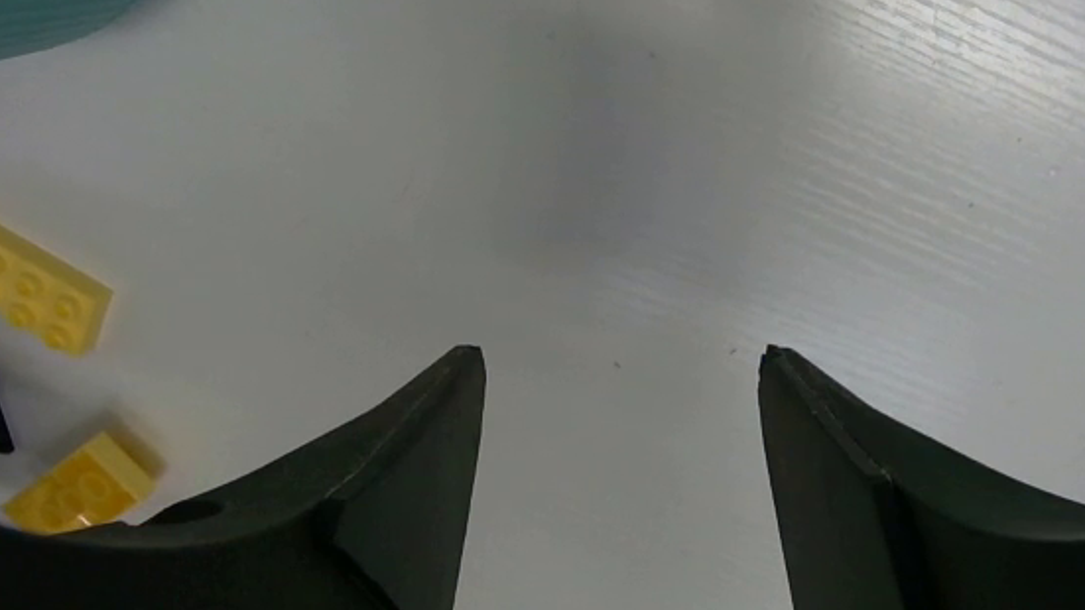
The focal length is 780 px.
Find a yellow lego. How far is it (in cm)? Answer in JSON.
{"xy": [44, 298], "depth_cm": 29.1}
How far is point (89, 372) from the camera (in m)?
0.31
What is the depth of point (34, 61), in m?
0.27
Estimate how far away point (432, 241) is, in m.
0.27
